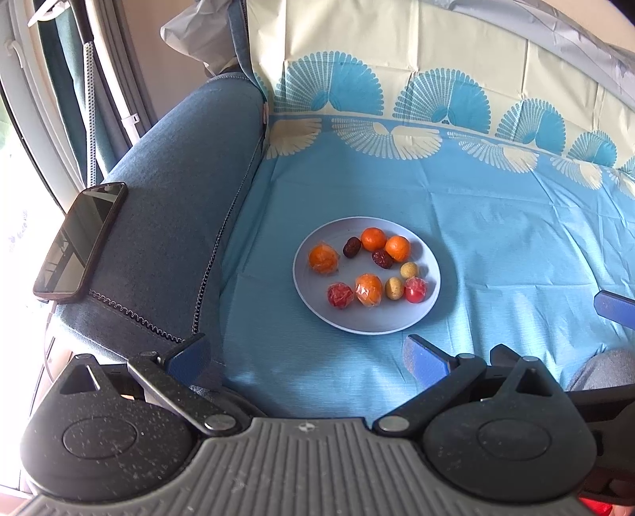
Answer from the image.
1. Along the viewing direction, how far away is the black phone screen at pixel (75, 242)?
23.4 cm or so.
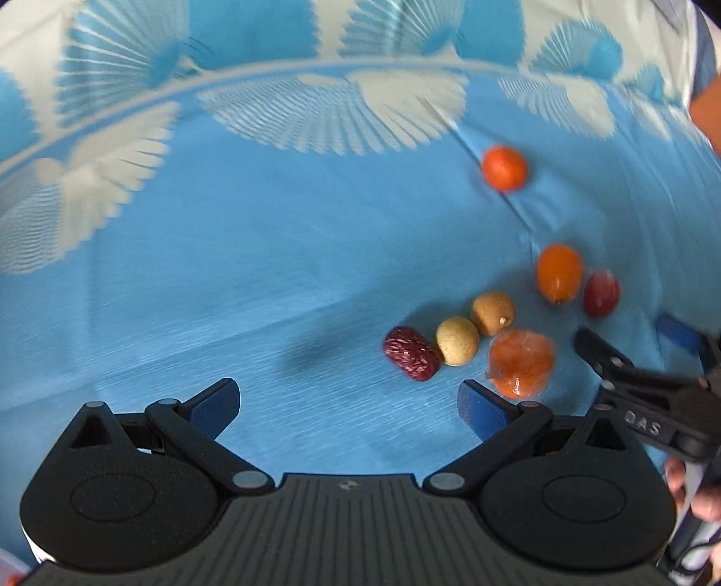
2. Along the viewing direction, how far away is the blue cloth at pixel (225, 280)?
18.5 cm or so.
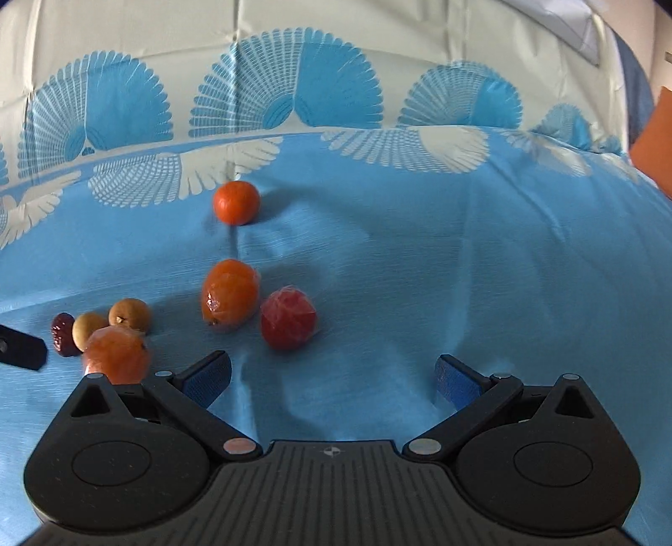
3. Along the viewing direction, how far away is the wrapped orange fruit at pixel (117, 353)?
12.2 cm or so.
